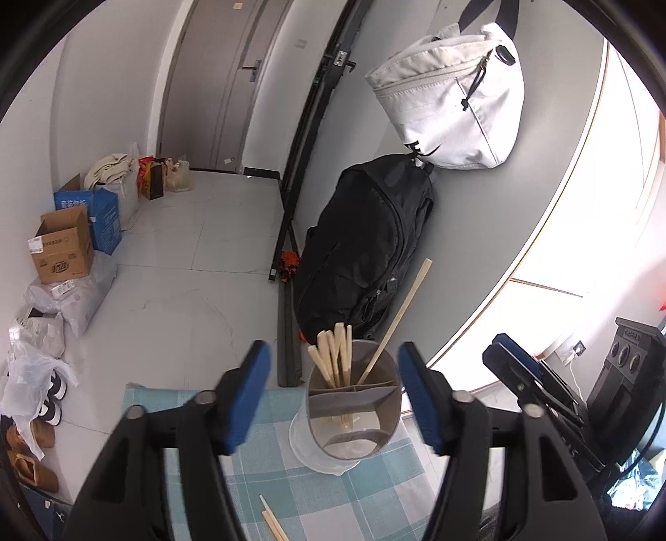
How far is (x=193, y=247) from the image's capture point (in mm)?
1170

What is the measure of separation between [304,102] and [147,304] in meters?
1.946

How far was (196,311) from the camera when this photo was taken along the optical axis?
904 millimetres

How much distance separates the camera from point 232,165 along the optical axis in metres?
2.055

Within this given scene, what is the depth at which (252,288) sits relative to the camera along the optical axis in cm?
109.9

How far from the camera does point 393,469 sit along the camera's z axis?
310 mm

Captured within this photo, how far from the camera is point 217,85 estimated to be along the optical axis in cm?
149.6

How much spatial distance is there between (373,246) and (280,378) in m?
0.604

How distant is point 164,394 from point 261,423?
0.493ft

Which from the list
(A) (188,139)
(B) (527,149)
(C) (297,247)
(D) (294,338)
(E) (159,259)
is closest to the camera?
(B) (527,149)

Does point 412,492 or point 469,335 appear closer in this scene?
point 412,492

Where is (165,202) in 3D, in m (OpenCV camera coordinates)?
(-1.111, -0.545, 1.381)

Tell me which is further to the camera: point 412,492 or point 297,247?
point 297,247

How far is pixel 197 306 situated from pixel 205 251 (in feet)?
1.236

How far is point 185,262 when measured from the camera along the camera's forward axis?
107.2 centimetres

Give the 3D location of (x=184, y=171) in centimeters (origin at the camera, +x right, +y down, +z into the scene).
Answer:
(-108.5, -82.4, 151.8)

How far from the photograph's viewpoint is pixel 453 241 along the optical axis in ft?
1.341

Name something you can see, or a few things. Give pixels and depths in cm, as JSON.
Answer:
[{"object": "single chopstick", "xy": [400, 312], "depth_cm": 25.6}, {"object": "black backpack", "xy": [366, 250], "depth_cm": 42.8}, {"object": "white bag", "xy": [454, 104], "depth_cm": 24.5}, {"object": "blue checked cloth", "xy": [375, 500], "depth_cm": 26.5}, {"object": "white cup-shaped holder", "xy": [354, 441], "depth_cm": 26.6}]
